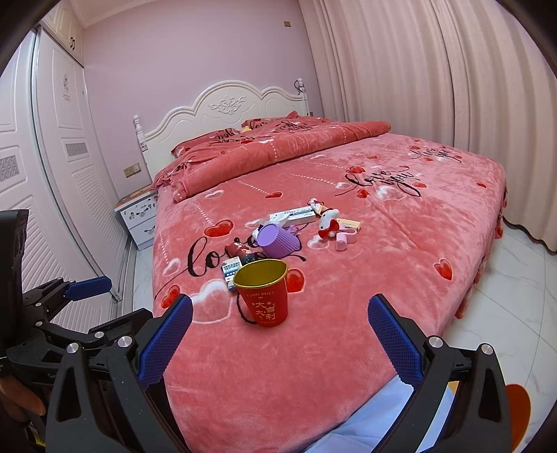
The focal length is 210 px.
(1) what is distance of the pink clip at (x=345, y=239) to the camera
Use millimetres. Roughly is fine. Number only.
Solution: 404
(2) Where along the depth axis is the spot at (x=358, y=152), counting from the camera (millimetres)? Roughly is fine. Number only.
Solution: 1060
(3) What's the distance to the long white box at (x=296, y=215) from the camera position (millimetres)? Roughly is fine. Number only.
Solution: 528
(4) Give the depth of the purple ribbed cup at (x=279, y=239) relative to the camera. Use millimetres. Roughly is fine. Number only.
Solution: 416
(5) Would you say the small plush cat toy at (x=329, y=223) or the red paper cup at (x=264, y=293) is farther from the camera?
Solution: small plush cat toy
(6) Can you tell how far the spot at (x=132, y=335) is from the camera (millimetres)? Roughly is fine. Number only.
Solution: 108
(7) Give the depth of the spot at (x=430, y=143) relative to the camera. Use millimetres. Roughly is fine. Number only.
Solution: 1057
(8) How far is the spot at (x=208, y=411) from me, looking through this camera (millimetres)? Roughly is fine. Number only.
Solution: 194
